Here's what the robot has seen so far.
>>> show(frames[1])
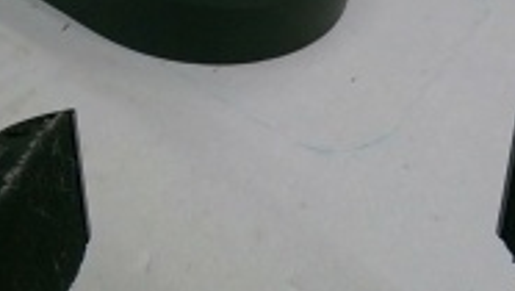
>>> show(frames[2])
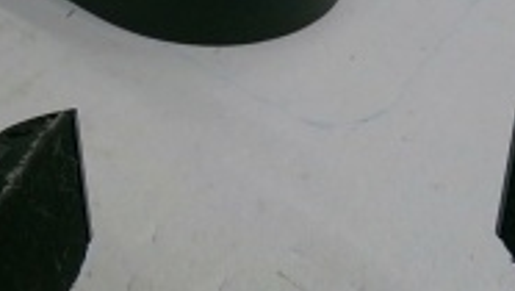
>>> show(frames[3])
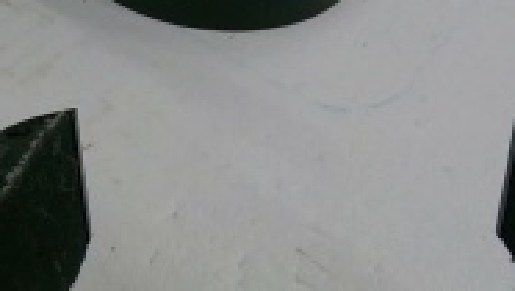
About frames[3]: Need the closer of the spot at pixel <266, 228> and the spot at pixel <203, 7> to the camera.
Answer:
Pretty sure it's the spot at pixel <266, 228>.
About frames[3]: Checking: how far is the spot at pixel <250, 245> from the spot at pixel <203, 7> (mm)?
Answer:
114 mm
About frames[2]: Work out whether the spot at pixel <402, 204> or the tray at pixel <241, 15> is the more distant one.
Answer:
The tray at pixel <241, 15> is the farther one.
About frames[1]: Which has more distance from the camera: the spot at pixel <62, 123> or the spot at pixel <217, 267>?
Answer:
That's the spot at pixel <217, 267>.
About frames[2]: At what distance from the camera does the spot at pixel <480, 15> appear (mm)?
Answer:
The spot at pixel <480, 15> sits about 308 mm away.
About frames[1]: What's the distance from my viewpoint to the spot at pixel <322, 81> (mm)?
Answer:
Close to 263 mm.
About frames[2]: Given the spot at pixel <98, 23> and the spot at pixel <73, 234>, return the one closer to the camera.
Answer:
The nearer one is the spot at pixel <73, 234>.
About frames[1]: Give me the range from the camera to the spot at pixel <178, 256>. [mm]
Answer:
I'd say 193 mm.
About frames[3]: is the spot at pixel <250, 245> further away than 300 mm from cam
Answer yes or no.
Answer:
No
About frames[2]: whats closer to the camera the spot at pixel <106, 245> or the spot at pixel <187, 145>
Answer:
It looks like the spot at pixel <106, 245> is nearer.
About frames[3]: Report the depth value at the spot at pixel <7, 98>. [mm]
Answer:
It's about 225 mm away.
